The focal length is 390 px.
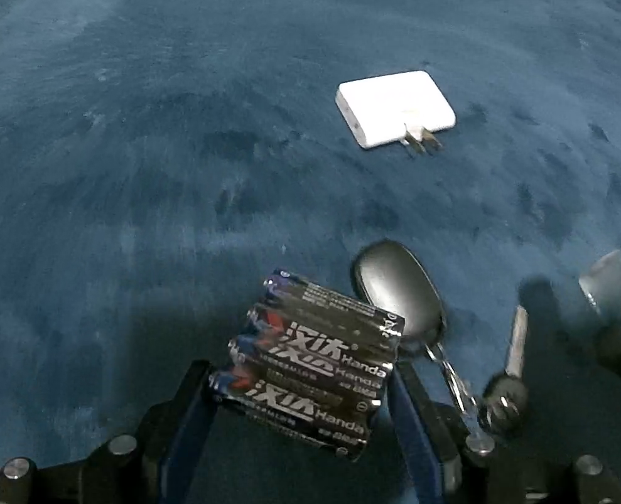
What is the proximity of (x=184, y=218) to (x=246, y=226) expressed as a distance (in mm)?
30

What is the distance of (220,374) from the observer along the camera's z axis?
0.10m

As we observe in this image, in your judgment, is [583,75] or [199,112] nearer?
[199,112]

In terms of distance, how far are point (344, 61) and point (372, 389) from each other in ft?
0.67

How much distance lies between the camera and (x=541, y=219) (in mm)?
208

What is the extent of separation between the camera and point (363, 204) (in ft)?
0.64

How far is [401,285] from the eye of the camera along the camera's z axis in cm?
17.4

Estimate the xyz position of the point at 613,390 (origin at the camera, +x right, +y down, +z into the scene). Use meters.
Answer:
(0.192, 0.084, 0.177)

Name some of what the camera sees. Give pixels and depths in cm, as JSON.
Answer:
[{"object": "dark key fob", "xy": [400, 288], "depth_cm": 17.3}, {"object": "white plug adapter", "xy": [397, 109], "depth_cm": 20.7}]

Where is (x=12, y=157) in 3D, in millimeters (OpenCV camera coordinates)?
(-176, -59, 175)

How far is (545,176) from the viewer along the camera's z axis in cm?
22.0

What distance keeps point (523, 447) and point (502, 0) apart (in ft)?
1.28

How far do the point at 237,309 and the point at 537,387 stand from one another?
0.16m

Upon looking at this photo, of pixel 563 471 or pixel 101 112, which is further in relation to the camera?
pixel 101 112

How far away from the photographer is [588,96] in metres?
0.27

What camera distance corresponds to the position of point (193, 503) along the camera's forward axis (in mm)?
135

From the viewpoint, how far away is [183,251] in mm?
172

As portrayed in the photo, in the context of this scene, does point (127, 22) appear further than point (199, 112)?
Yes
